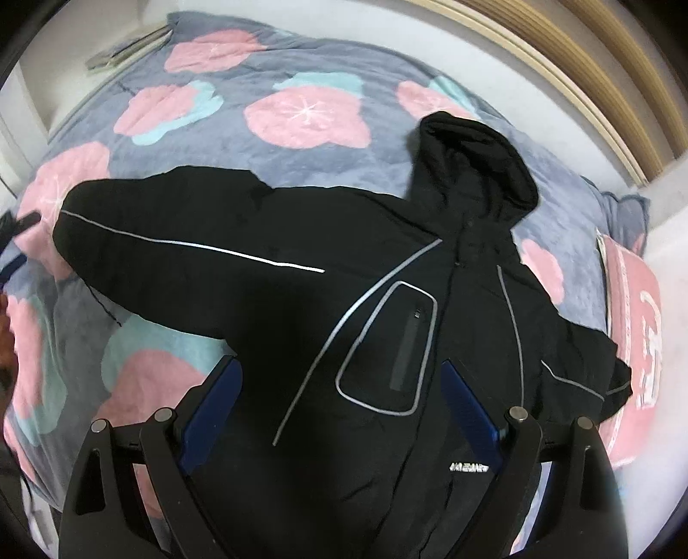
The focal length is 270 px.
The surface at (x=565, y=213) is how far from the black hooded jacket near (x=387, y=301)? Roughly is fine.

They're about 25 inches apart.

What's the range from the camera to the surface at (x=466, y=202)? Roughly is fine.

I'd say 16 inches.

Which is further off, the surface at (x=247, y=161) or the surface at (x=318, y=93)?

I'd go with the surface at (x=318, y=93).

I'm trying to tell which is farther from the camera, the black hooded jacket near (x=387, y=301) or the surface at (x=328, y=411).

That's the black hooded jacket near (x=387, y=301).

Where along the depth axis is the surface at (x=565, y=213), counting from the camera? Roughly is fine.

Its depth is about 21 inches.

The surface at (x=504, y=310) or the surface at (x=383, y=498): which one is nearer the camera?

It's the surface at (x=383, y=498).

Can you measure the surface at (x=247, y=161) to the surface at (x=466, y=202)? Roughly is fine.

Straight line: 14 inches.

